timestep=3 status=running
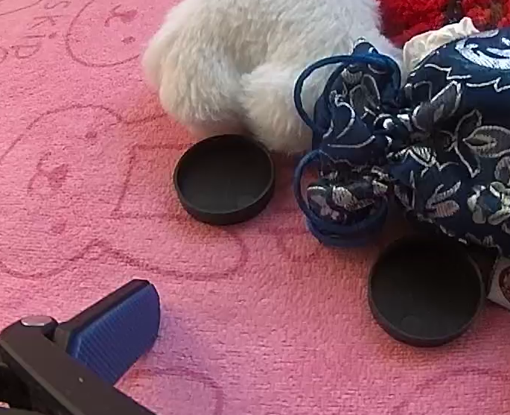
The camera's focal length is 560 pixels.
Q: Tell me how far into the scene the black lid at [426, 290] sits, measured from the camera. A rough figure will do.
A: ~15 cm
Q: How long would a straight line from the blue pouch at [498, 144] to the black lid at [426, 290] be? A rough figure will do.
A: ~5 cm
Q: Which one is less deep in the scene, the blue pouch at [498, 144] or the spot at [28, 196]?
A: the blue pouch at [498, 144]
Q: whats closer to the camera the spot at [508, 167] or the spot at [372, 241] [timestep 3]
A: the spot at [508, 167]
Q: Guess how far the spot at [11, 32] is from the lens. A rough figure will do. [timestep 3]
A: ~27 cm
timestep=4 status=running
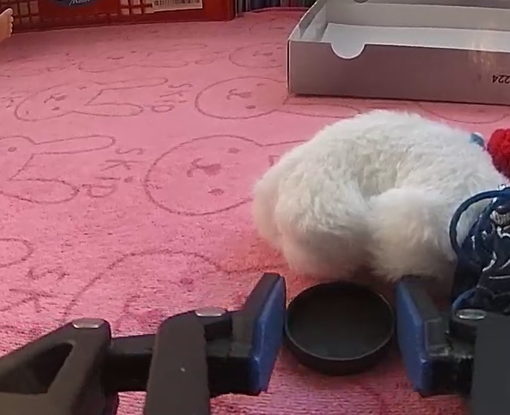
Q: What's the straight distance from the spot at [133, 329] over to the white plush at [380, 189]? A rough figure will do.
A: ~9 cm
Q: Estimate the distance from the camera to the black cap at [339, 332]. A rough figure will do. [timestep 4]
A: ~16 cm
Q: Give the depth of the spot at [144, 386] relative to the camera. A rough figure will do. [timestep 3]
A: ~15 cm
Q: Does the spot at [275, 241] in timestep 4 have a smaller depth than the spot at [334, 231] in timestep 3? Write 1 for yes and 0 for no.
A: 0
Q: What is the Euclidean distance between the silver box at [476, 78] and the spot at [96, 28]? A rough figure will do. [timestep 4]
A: ~45 cm
